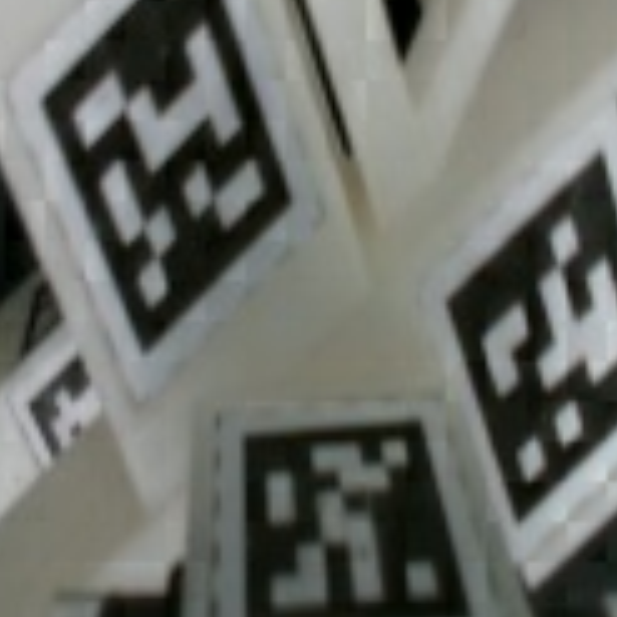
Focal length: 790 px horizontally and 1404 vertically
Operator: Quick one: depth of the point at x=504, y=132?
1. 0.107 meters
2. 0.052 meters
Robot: 1
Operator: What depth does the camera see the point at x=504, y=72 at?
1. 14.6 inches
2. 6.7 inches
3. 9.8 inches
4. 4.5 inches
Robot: 4
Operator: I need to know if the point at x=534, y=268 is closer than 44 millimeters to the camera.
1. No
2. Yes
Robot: 1
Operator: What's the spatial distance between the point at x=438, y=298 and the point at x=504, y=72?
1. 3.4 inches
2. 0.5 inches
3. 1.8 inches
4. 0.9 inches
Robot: 4
